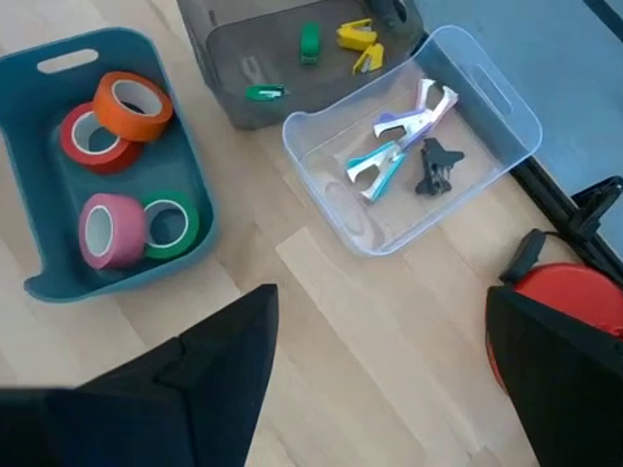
[request] Tell me the up/down offset of the grey bin @ (226,65) relative to the end effector's line of sight in the wrist image. Measure in centimetres. Number only. Count down as positive.
[reply] -6.4
[request] Tell me the up/down offset of the tape rolls @ (116,117) relative to the end effector's line of sight in the wrist image. Measure in centimetres. Number only. Count down as positive.
[reply] -2.2
[request] Tell me the up/down offset of the blue tub @ (12,78) relative to the end effector's line of sight in the wrist image. Measure in centimetres. Number only. Use signs: + is down.
[reply] -5.4
[request] For the next grasp on the grey bin @ (226,65), shift left or shift right?
[reply] left
[request] Right or left: which way to slide the gripper toward the tape rolls @ (116,117)?
[reply] left
